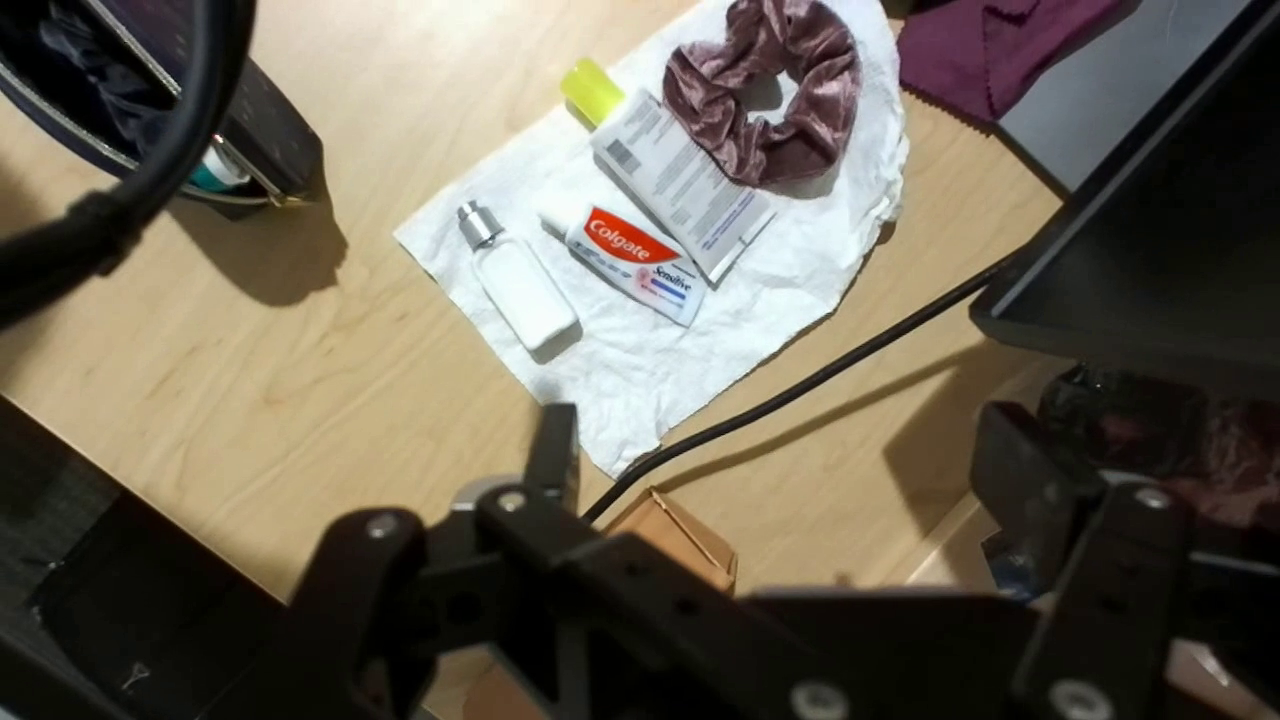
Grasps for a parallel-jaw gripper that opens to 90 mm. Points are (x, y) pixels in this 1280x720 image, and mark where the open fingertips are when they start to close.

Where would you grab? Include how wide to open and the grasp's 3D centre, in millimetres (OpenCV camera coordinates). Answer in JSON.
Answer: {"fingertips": [[738, 386], [764, 427]], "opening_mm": 28, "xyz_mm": [59, 25, 406]}

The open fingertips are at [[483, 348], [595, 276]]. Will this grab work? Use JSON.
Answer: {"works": true}

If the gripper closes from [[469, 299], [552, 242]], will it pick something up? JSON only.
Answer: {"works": true}

